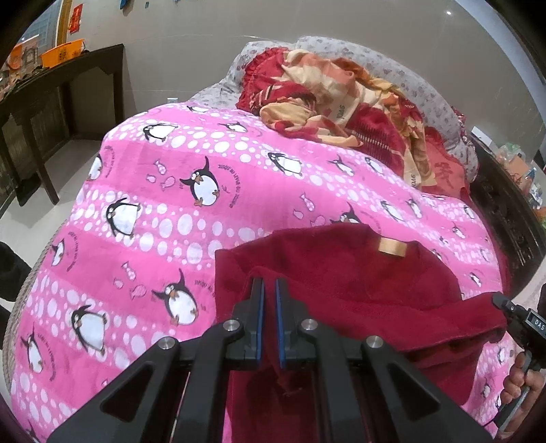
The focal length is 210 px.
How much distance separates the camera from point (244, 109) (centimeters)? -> approx. 59.4 cm
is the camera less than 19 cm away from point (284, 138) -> no
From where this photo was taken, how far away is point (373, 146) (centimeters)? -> approx. 60.3 cm
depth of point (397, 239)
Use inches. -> approx. 10.0 in
